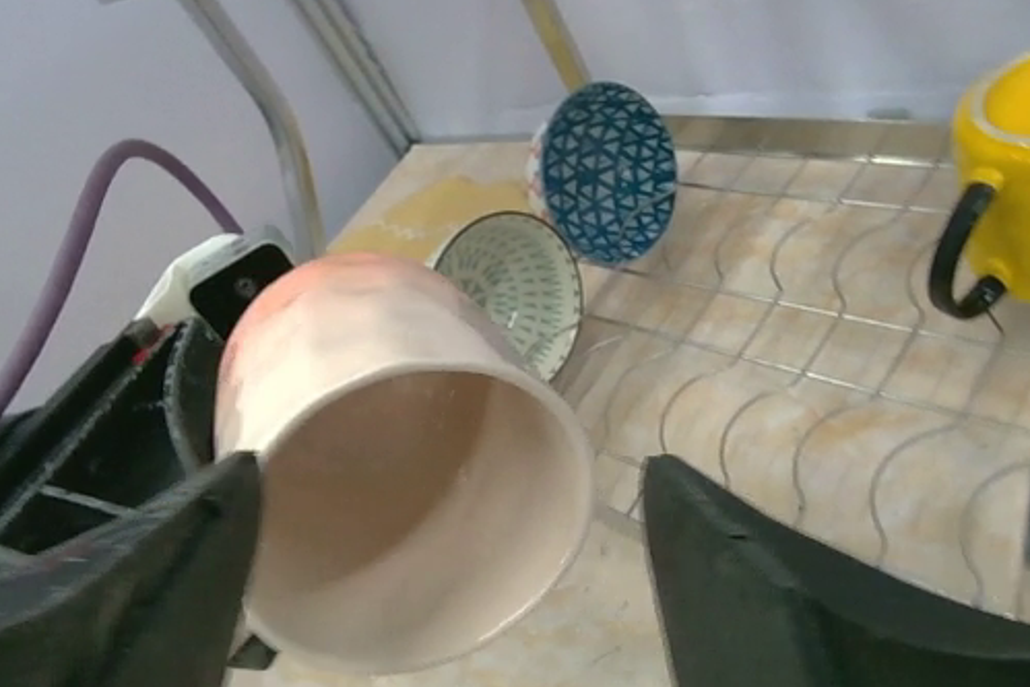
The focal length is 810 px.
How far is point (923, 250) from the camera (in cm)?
48.1
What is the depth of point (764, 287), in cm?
52.2
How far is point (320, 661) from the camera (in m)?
0.189
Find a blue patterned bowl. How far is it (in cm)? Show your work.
Position in the image: (609, 155)
Edges: (607, 83), (607, 263)
Size in the image = 263 - 83 = 180 px
Physical size ≈ 11.6 cm
Distance = focal length · physical size / size in the image = 810 · 11.6 / 180 = 52.2 cm
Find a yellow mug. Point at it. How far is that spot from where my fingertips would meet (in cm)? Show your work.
Where the fingertips would meet: pixel (454, 473), depth ≈ 14.9 cm
Yellow mug: pixel (1018, 124), depth ≈ 33.5 cm
Ahead = object depth - fingertip depth = 33.5 - 14.9 = 18.6 cm
Right of the fingertips ≈ 23.2 cm
Down from the fingertips ≈ -12.0 cm
Total distance = √(ahead² + right² + down²) = √(18.6² + 23.2² + (-12.0)²) = 32.1 cm
